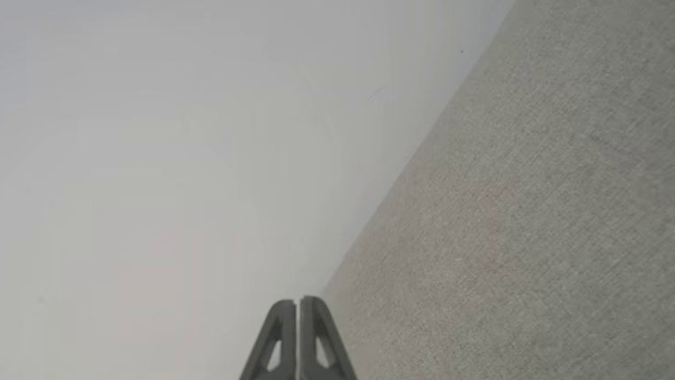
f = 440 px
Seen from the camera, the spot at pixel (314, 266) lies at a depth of 676 mm.
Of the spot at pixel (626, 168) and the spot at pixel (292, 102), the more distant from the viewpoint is the spot at pixel (292, 102).
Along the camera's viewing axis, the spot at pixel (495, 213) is 261 mm out.
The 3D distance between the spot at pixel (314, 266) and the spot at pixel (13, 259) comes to 436 mm.
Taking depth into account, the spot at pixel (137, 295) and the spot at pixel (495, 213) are 570 mm apart.
